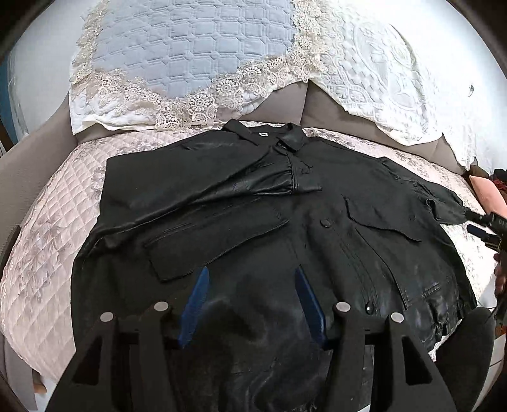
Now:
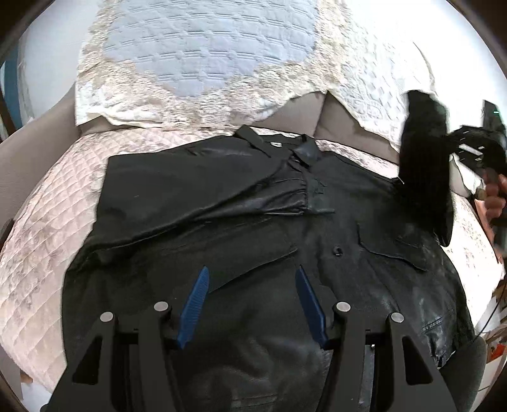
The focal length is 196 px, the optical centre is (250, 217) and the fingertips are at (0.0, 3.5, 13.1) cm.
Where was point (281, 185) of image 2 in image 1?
[269, 167]
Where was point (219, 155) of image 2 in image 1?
[210, 147]
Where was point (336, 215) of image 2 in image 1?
[323, 192]
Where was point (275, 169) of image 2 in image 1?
[263, 155]
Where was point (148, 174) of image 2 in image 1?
[146, 168]
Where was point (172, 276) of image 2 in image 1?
[174, 252]
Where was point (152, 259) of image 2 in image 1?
[156, 239]
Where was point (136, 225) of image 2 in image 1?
[139, 211]
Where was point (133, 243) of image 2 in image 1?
[137, 226]
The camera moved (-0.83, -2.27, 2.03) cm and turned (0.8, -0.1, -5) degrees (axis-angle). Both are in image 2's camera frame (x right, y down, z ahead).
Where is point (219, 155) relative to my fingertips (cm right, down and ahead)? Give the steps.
In image 1: (210, 147)
Lens distortion: small
Without the rotation = (210, 147) rotated by (-0.8, 0.1, 5) degrees = (217, 147)
Parallax in y = 147 - 155 = -8 px, too small to triangulate
Depth by eye: about 31.3 cm
Right of the camera: about -5.3 cm
Down from the camera: about -10.4 cm
Offset = (right, down, depth) - fingertips = (-5.3, -10.4, 31.3) - (0.0, 3.5, 13.1) = (-5.3, -13.9, 18.2) cm
Between the fingers? no
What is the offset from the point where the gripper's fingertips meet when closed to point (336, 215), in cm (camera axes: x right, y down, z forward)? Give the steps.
In image 1: (323, 192)
Lens distortion: too large to triangulate
Depth by eye: about 27.1 cm
Right of the camera: about 12.7 cm
Down from the camera: about -0.2 cm
Offset = (right, down, depth) - fingertips = (12.7, -0.2, 27.1) - (0.0, 3.5, 13.1) = (12.7, -3.7, 14.0) cm
Between the fingers? no
